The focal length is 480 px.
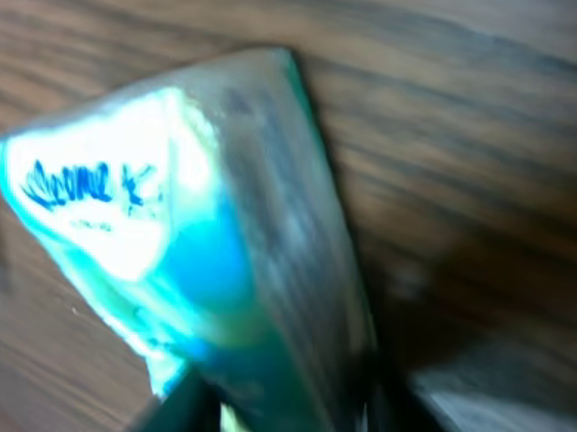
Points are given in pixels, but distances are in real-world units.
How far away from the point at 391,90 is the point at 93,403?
7.63 inches

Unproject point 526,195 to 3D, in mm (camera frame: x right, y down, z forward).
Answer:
(33, -3, 66)

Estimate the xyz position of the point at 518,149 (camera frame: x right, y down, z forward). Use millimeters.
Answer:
(31, -9, 63)

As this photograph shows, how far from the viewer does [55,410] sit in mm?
243

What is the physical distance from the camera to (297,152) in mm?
75

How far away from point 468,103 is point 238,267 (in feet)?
0.13

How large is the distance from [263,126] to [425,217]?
30 millimetres

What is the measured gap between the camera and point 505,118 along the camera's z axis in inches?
2.45

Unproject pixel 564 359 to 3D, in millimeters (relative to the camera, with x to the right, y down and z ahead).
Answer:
(44, 23, 75)

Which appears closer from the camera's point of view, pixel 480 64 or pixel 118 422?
pixel 480 64

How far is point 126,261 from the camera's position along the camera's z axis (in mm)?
74

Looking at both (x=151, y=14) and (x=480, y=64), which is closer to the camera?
(x=480, y=64)

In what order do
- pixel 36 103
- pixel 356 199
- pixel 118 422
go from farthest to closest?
pixel 118 422 → pixel 36 103 → pixel 356 199

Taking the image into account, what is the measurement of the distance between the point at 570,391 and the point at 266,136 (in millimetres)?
65

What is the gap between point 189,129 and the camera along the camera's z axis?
0.209ft

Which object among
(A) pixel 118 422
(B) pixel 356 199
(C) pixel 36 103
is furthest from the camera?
(A) pixel 118 422

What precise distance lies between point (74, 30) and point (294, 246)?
0.222ft

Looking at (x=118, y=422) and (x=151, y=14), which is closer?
(x=151, y=14)

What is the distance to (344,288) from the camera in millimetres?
84

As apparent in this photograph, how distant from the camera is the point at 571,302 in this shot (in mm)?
70

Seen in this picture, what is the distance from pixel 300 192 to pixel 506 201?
0.100 feet

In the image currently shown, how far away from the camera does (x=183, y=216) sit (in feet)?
0.22

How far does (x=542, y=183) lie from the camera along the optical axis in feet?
0.21
